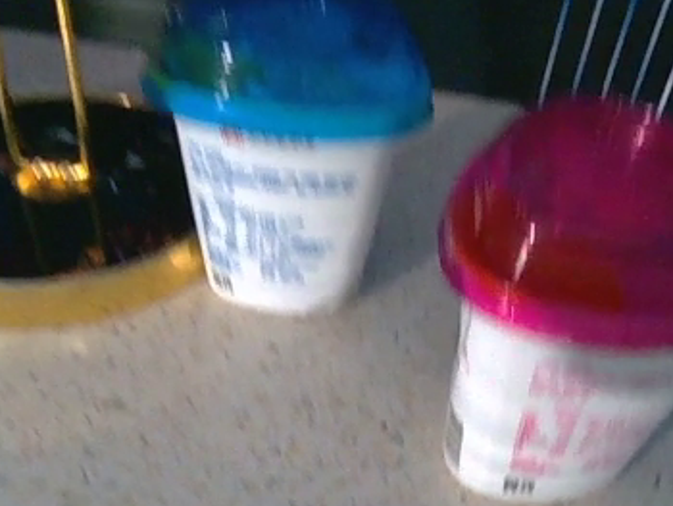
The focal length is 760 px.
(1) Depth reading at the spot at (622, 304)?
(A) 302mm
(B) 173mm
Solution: B
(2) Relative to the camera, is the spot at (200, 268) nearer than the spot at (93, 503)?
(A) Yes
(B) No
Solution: B
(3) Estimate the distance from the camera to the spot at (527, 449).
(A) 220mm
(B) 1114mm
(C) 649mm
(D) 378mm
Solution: A
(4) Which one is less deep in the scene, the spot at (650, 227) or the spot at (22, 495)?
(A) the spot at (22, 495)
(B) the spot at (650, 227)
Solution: B
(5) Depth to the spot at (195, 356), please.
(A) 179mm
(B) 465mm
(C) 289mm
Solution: C
